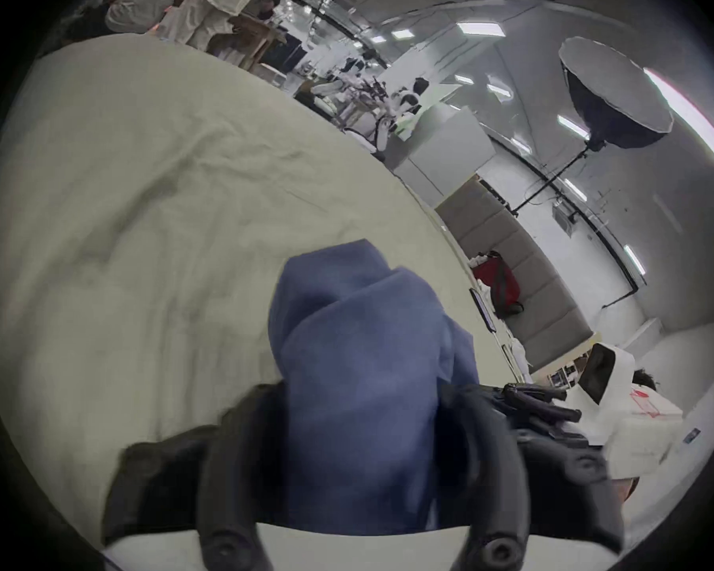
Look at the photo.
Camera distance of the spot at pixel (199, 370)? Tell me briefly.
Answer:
In this image, the depth of the spot at pixel (199, 370) is roughly 8.7cm.
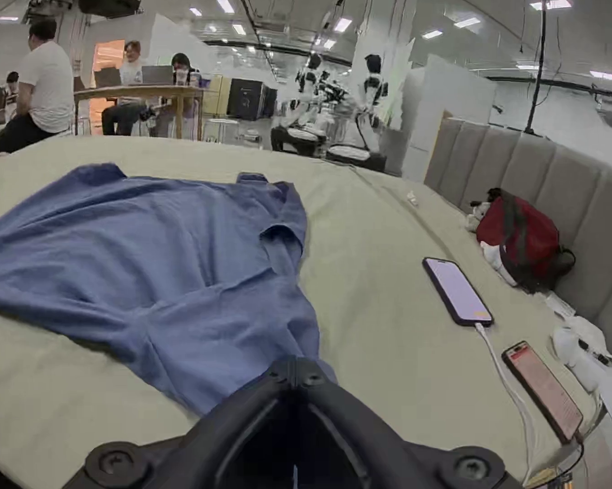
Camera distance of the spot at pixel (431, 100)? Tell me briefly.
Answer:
In this image, the depth of the spot at pixel (431, 100) is roughly 248.7cm.
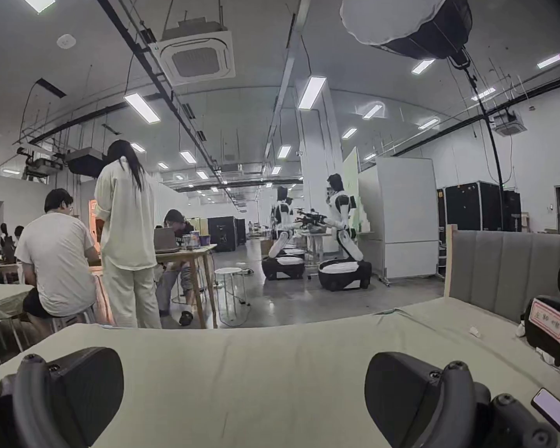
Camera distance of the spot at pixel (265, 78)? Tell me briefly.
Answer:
In this image, the depth of the spot at pixel (265, 78) is roughly 500.0cm.
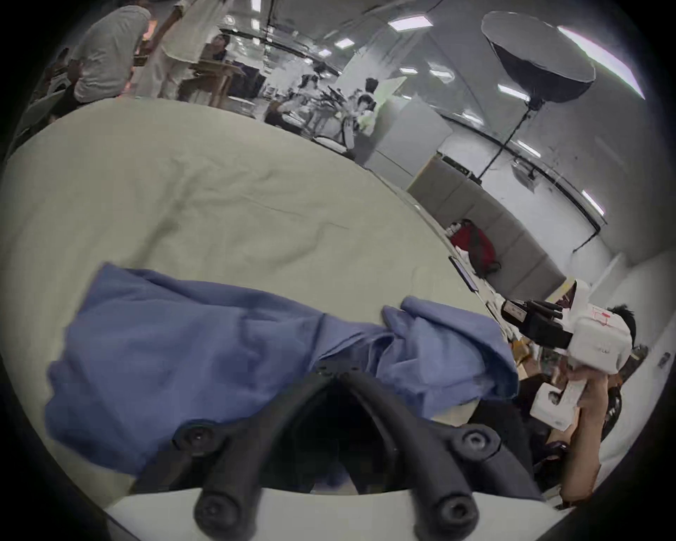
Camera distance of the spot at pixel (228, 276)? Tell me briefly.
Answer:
In this image, the depth of the spot at pixel (228, 276) is roughly 15.3cm.
